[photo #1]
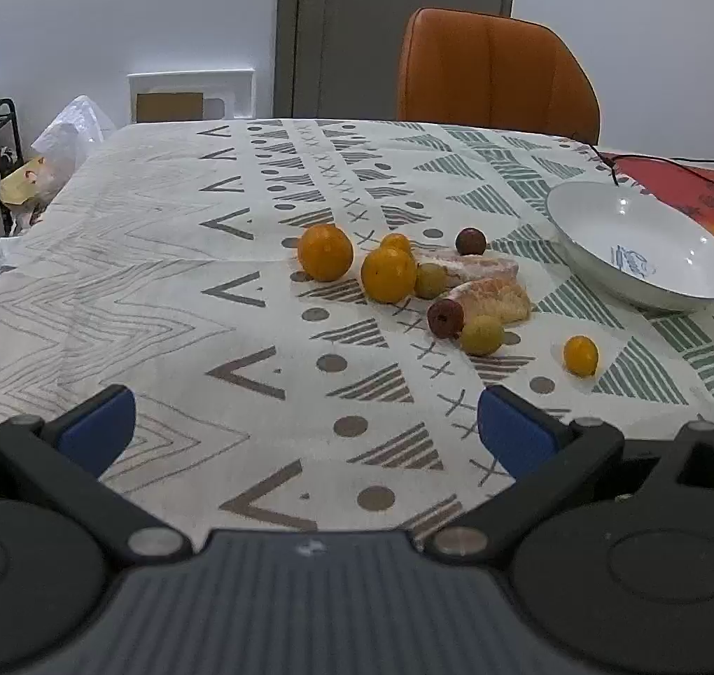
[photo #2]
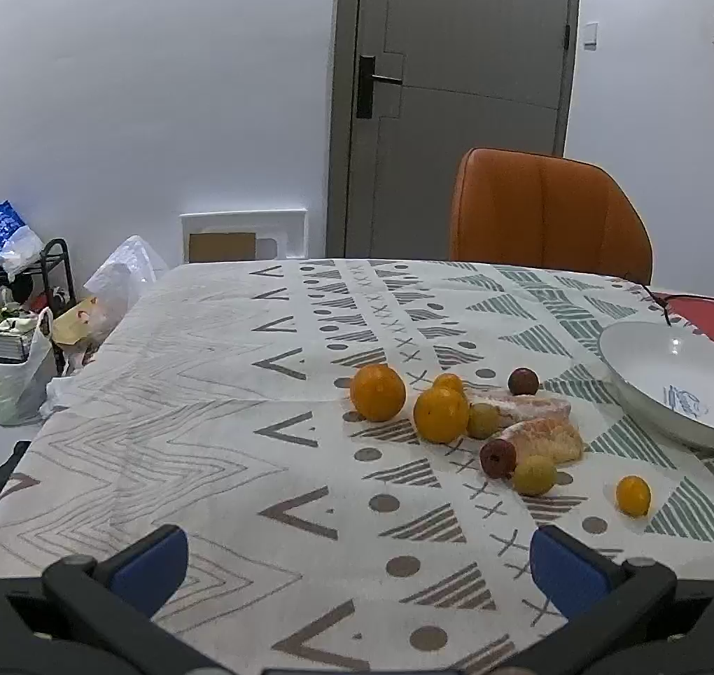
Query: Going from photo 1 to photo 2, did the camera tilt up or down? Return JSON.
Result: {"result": "up"}
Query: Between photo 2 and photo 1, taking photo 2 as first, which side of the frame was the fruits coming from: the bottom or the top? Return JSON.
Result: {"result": "the bottom"}
